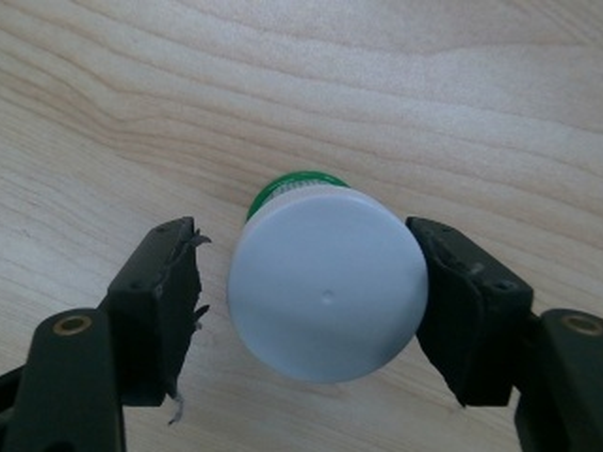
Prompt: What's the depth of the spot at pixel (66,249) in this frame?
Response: 13 centimeters

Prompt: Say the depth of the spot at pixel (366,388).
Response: 15 centimeters

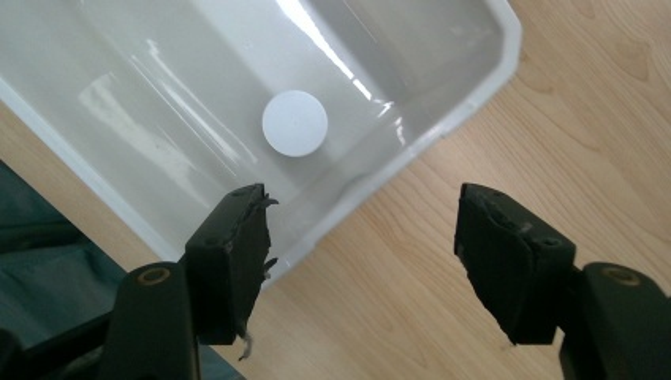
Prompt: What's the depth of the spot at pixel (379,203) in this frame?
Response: 28 centimeters

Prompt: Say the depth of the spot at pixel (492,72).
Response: 16 centimeters

